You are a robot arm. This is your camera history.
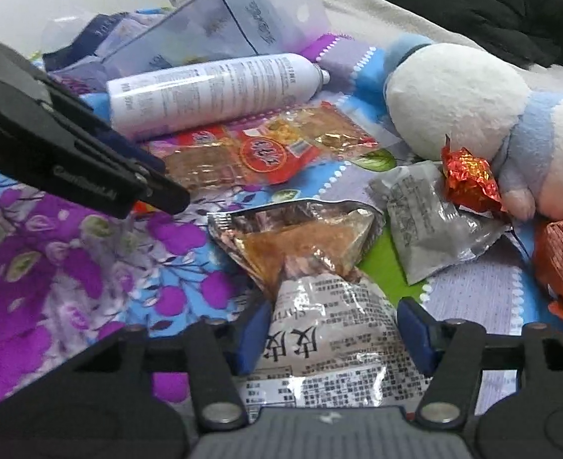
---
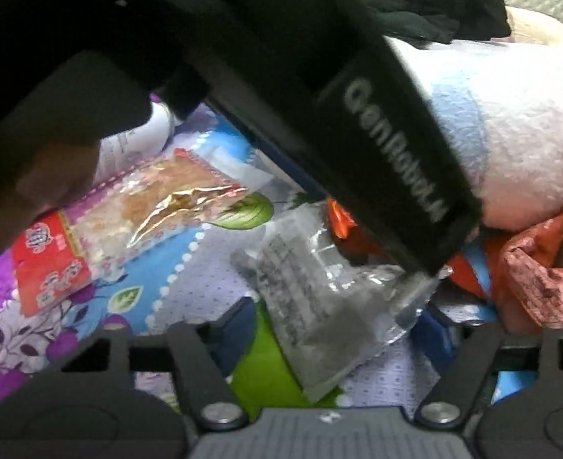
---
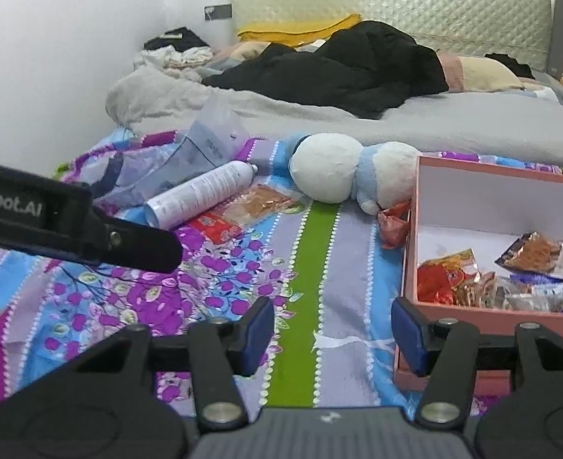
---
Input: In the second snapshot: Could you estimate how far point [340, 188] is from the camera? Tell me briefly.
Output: Close to 0.071 m.
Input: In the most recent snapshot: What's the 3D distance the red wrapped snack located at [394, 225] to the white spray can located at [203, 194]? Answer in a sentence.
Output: I get 0.314 m.
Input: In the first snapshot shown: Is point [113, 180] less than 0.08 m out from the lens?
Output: No
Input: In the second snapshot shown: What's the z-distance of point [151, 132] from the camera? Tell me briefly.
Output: Estimated at 0.285 m.
